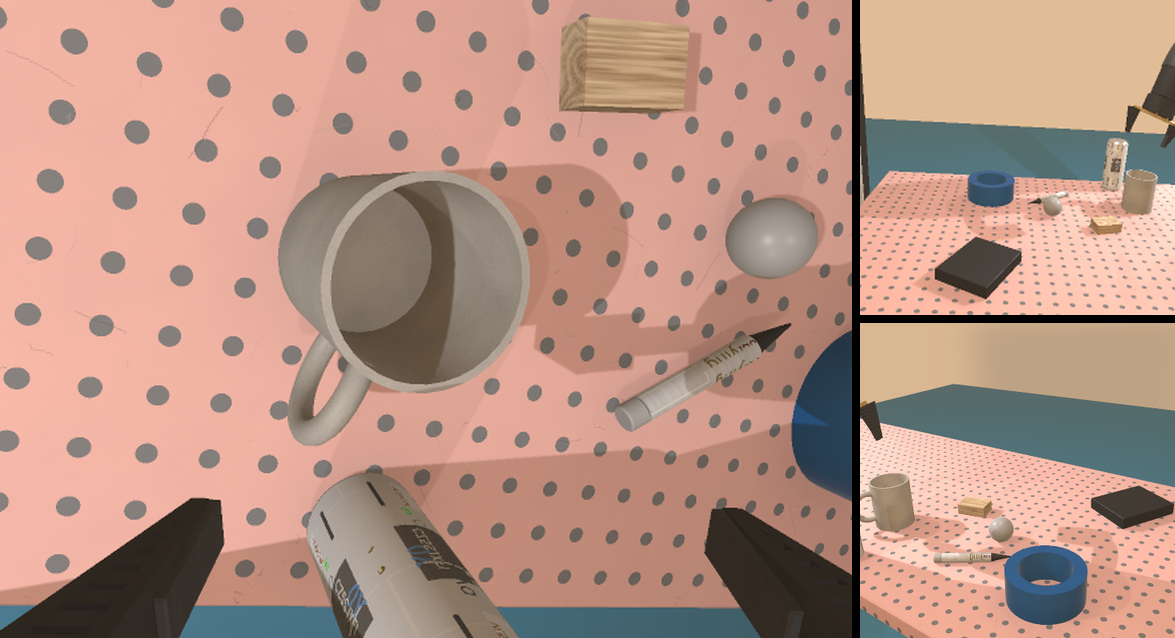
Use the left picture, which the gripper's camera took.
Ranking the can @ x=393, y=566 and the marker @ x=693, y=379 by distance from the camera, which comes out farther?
marker

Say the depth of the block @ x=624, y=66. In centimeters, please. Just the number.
28.9

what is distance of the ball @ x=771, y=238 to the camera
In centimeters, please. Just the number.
32.1

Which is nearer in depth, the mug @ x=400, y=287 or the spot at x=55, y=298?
spot at x=55, y=298

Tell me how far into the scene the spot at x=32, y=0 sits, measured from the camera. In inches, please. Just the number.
8.7

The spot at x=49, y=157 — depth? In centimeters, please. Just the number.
23.2

